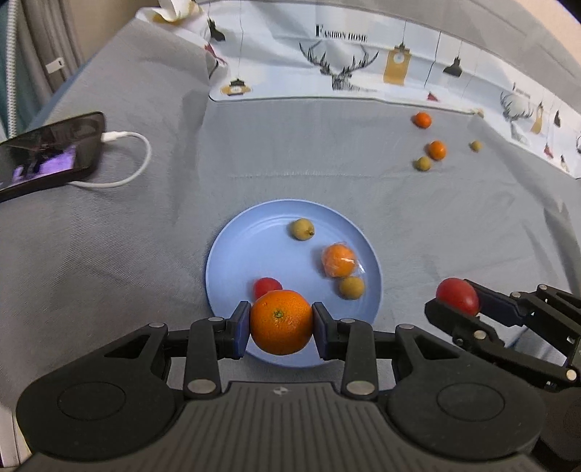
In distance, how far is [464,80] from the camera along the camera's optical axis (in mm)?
520

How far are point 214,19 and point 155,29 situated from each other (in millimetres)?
219

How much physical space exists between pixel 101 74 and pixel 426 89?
71.7 centimetres

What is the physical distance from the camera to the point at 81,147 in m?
0.17

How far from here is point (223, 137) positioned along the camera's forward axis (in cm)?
41.2

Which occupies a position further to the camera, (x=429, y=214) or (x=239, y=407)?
(x=429, y=214)

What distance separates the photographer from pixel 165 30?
26.4cm

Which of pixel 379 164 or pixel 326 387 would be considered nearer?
pixel 326 387

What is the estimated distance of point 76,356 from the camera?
0.13 meters

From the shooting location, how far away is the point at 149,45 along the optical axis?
0.26m

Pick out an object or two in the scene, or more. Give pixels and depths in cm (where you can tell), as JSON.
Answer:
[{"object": "phone", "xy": [47, 153]}, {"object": "blue plate", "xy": [236, 254], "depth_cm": 30.8}, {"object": "small red tomato", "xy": [267, 287]}, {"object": "large orange", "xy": [281, 321], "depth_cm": 12.5}, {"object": "printed cloth", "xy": [345, 62], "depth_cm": 52.3}, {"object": "white cable", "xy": [149, 153]}]

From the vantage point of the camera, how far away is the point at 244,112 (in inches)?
17.76

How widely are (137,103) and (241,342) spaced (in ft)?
0.94

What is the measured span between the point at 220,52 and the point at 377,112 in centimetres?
35.8

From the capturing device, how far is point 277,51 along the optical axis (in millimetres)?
490

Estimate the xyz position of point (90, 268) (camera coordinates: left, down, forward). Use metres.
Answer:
(0.146, 0.019, 0.166)

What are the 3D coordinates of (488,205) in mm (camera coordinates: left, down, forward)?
(-406, -75, 422)
